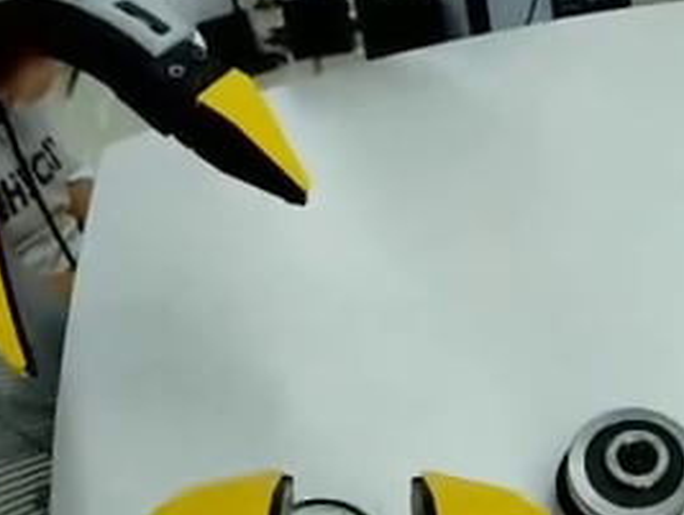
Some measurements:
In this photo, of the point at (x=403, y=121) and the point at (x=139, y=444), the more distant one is the point at (x=403, y=121).
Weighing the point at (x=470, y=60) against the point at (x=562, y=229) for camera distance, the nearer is the point at (x=562, y=229).
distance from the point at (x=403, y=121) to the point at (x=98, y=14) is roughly 0.293 m
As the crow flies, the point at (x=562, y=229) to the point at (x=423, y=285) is 0.081 m.
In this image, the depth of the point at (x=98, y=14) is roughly 0.160 m.
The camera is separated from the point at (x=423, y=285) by 0.248 m.
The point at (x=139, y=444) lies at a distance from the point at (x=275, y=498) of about 0.122 m.
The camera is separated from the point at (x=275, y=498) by 0.099 m.
